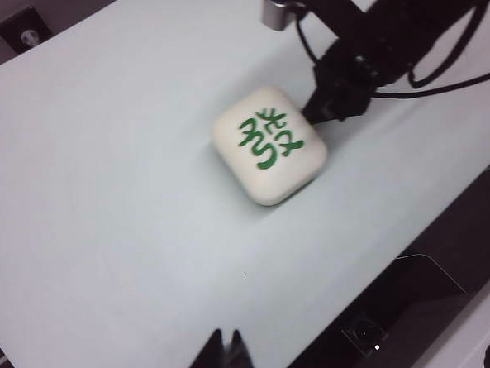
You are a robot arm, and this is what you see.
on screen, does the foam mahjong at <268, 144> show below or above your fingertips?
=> The foam mahjong at <268, 144> appears above the fingertips in the image.
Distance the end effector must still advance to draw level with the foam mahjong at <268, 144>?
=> Roughly 0.286 m.
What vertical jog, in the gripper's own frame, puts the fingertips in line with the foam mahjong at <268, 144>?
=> It's 0.058 m down.
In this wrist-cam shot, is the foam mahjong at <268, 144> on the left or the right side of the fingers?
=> Looks like right.
